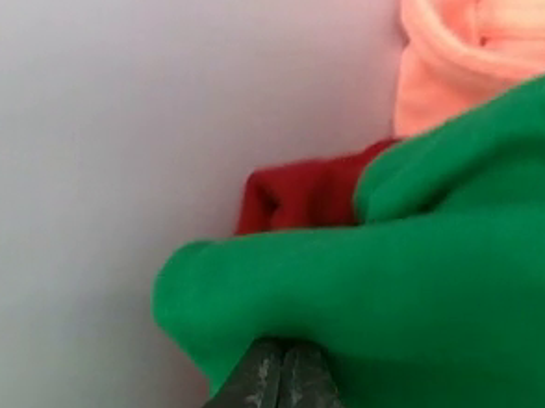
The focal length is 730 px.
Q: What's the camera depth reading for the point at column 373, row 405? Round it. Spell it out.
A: Thirteen centimetres
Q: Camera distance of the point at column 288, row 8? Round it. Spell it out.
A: Twenty centimetres
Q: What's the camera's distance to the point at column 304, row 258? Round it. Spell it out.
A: Thirteen centimetres
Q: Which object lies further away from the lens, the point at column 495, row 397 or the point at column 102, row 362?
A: The point at column 102, row 362
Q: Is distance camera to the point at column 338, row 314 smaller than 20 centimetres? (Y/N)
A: Y
